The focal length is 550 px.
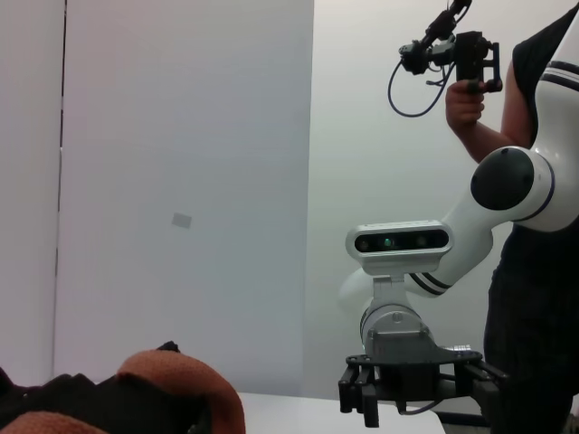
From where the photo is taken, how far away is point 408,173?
2223mm

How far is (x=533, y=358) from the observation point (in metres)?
1.178

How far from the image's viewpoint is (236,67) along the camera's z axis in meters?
0.877

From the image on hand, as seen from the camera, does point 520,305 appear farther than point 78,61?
Yes

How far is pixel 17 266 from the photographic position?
2.614ft

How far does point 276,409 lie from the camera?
0.772m

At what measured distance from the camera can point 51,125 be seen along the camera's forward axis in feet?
2.849

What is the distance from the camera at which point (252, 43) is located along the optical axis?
87.6 cm

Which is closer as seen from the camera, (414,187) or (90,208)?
(90,208)

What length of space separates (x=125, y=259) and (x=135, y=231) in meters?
0.049

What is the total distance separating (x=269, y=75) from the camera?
0.875 metres

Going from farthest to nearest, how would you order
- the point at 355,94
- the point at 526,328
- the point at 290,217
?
the point at 355,94
the point at 526,328
the point at 290,217

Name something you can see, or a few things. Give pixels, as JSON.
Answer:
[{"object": "orange handle", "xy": [182, 384]}]

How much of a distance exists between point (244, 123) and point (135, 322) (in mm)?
363

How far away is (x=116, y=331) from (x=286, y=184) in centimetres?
35.9

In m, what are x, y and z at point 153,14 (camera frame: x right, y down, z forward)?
(-0.207, -0.328, 0.885)

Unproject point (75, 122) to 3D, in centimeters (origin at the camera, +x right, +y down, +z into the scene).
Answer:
(-33.4, -15.6, 89.2)

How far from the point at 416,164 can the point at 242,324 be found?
1.523 metres
